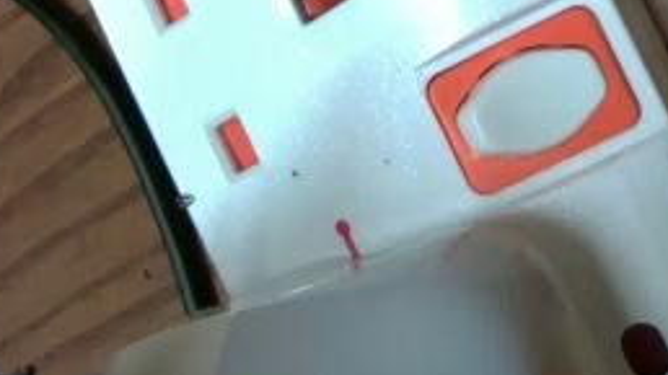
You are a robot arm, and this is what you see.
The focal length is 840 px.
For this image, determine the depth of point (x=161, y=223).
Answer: Approximately 15.7 cm
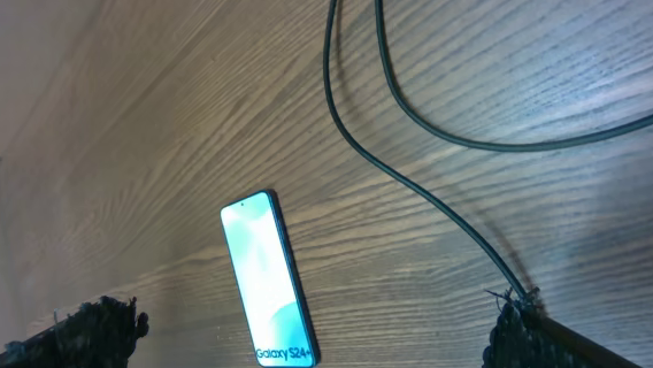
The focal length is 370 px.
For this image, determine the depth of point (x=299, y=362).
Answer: Approximately 32.2 cm
